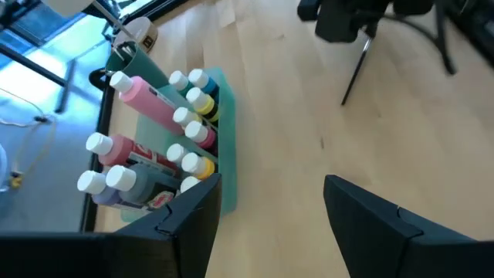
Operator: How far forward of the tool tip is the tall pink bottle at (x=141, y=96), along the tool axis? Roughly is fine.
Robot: Approx. 12 inches
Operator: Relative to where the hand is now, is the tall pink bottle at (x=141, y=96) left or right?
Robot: Left
